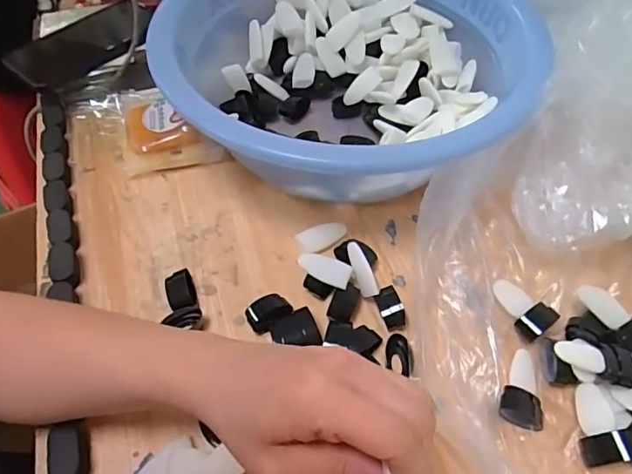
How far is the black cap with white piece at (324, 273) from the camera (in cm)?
39.0
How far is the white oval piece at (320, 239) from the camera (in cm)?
43.0
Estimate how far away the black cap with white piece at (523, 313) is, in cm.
37.9
